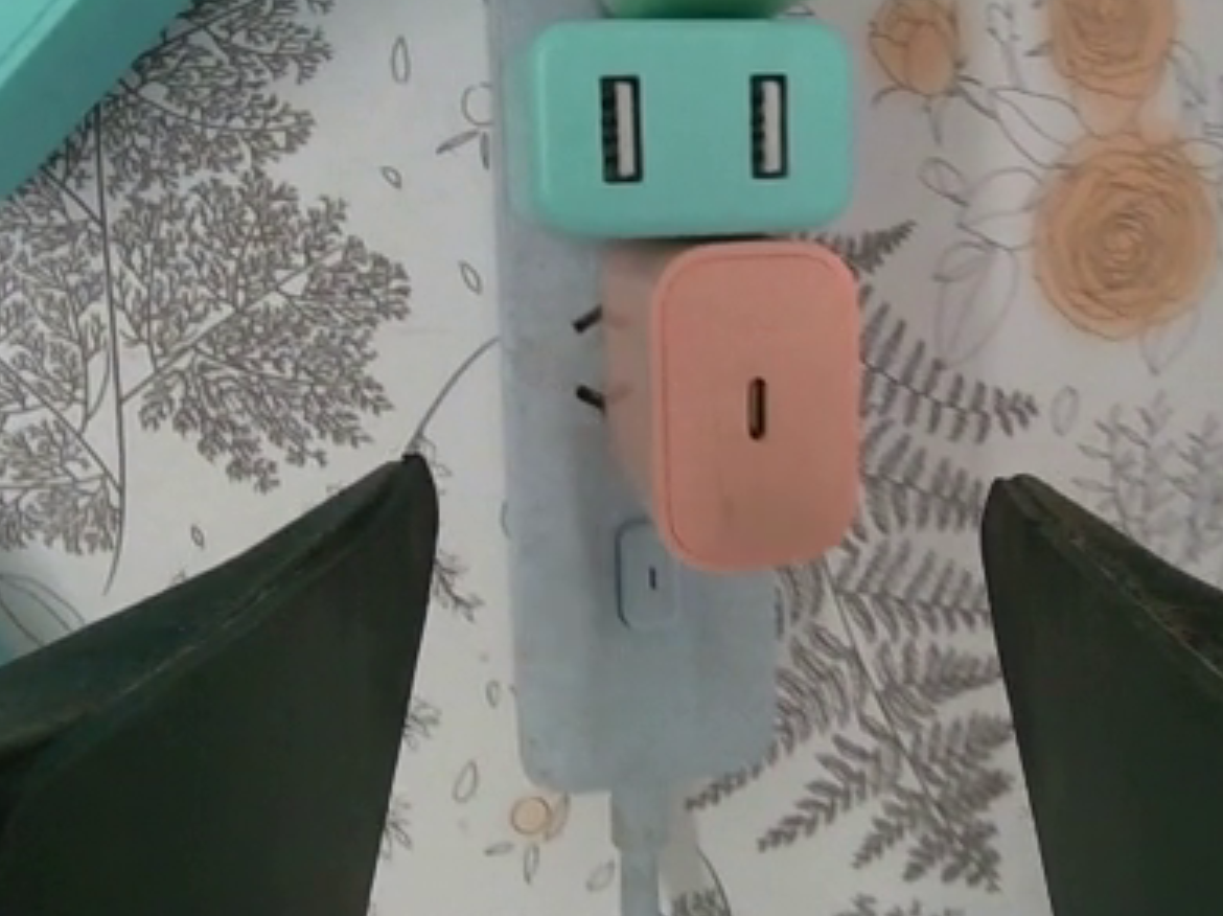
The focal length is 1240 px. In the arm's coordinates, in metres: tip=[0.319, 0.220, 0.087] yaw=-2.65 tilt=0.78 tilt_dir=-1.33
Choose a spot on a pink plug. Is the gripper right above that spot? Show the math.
Pink plug: pixel (747, 403)
Going straight down, the gripper lands at: (694, 485)
Offset right in the image: about 0.007 m
Offset up in the image: about 0.011 m
Image right, in the arm's axes = (cos(yaw), sin(yaw)) = (cos(-2.65), sin(-2.65)) = (-0.882, -0.472)
Image up, in the arm's axes = (-sin(yaw), cos(yaw)) = (0.472, -0.882)
Move = offset right * image right + offset up * image up = 0.007 * (-0.882, -0.472) + 0.011 * (0.472, -0.882) = (-0.001, -0.013) m
New position = tip + move = (0.319, 0.220) + (-0.001, -0.013) = (0.318, 0.207) m
Length of the move = sqrt((-0.001)^2 + (-0.013)^2) = 0.013 m
Lined up (within 0.02 m)? 0.013 < 0.02, so yes
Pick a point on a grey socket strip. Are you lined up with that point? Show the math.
Grey socket strip: pixel (559, 660)
Going straight down, the gripper lands at: (694, 485)
Offset right in the image: about -0.013 m
Offset up in the image: about -0.039 m
Image right, in the arm's axes = (cos(yaw), sin(yaw)) = (cos(-2.65), sin(-2.65)) = (-0.882, -0.472)
Image up, in the arm's axes = (-sin(yaw), cos(yaw)) = (0.472, -0.882)
Move = offset right * image right + offset up * image up = -0.013 * (-0.882, -0.472) + (-0.039) * (0.472, -0.882) = (-0.007, 0.041) m
New position = tip + move = (0.319, 0.220) + (-0.007, 0.041) = (0.312, 0.261) m
Length of the move = sqrt((-0.007)^2 + 0.041^2) = 0.042 m
Lined up (within 0.02 m)? 0.042 >= 0.02, so no
